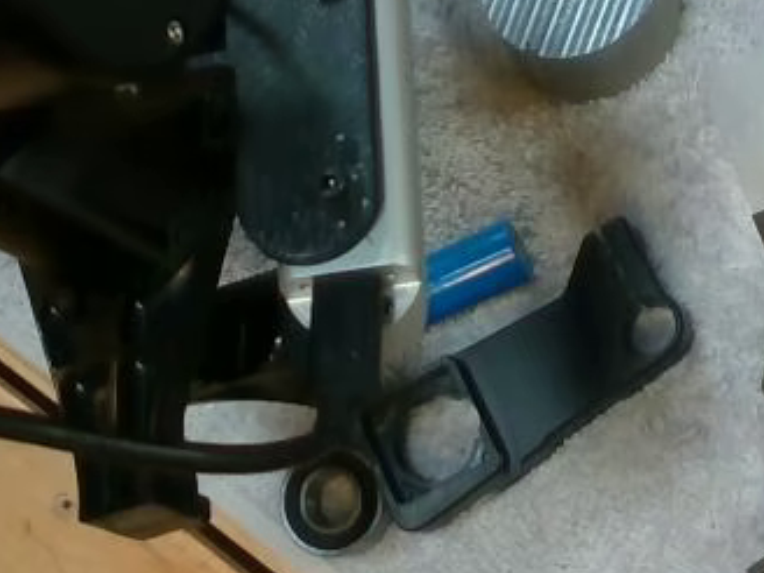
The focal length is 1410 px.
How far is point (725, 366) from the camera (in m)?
0.367
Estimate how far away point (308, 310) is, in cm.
24.2
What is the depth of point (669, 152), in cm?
38.2
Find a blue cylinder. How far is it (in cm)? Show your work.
Position in the image: (487, 264)
Opposite edges: (457, 242), (483, 300)
Span in the image = √((483 − 457)² + (300 − 242)²) = 64 px
Real span ≈ 1.7 cm
Depth = focal length × real span / span in the image = 1410 × 1.7 / 64 = 37.5 cm
